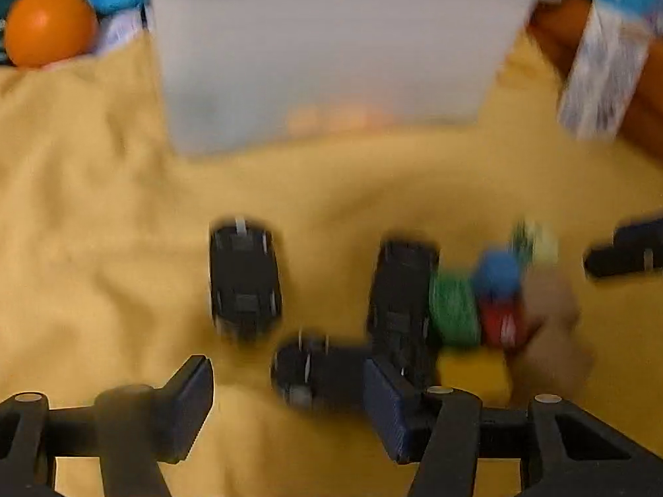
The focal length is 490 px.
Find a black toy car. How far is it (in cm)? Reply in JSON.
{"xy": [245, 282], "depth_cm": 20.7}
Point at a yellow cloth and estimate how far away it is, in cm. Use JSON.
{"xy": [25, 243], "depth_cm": 22.6}
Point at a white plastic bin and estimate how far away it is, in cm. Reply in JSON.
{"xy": [304, 11], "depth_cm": 23.1}
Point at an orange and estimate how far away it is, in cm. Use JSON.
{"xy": [51, 23], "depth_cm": 35.4}
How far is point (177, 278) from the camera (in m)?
0.22
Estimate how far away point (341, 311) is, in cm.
22.0
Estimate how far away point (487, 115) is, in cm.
36.2
